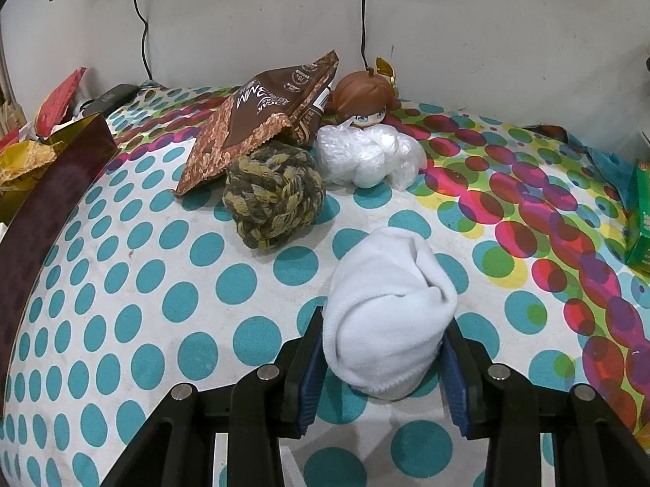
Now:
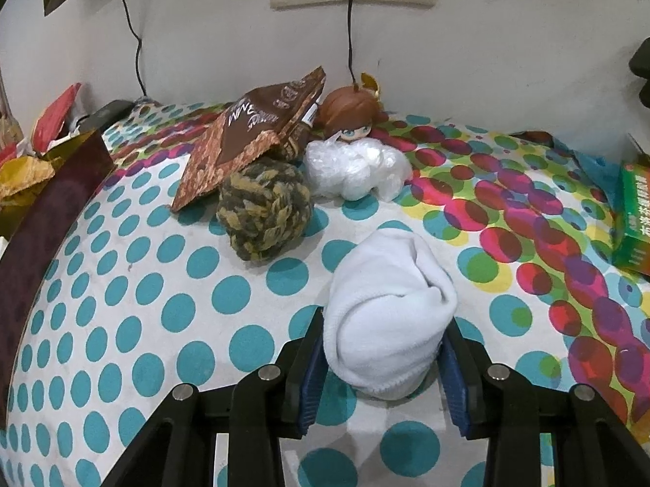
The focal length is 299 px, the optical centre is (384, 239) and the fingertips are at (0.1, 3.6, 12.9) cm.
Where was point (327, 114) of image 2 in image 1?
[339, 99]
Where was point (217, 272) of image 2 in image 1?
[222, 260]
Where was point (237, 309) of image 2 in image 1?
[242, 299]
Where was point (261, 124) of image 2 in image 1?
[271, 106]
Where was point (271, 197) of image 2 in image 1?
[281, 182]
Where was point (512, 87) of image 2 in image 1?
[528, 79]
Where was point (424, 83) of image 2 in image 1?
[438, 71]
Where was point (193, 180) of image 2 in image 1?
[198, 164]
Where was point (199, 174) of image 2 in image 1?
[205, 158]
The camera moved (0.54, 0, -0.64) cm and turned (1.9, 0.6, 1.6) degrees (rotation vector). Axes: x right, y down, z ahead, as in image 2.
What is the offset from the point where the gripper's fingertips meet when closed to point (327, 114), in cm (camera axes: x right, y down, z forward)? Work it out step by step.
Match in image 1: (339, 99)
Lens distortion: too large to triangulate
Depth by eye ≈ 19.0 cm
Right of the camera ≈ -3.9 cm
Down from the camera ≈ -8.6 cm
Offset = (right, down, depth) − fingertips = (-3.9, -8.6, 19.0) − (0.1, 3.6, 12.9) = (-4.0, -12.2, 6.1) cm
Between the fingers? no
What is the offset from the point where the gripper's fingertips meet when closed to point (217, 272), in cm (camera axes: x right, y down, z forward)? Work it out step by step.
Match in image 1: (222, 260)
Lens distortion: too large to triangulate
Depth by eye ≈ 15.5 cm
Right of the camera ≈ -9.7 cm
Down from the camera ≈ 1.9 cm
Offset = (right, down, depth) − fingertips = (-9.7, 1.9, 15.5) − (0.1, 3.6, 12.9) = (-9.8, -1.7, 2.6) cm
Between the fingers? no
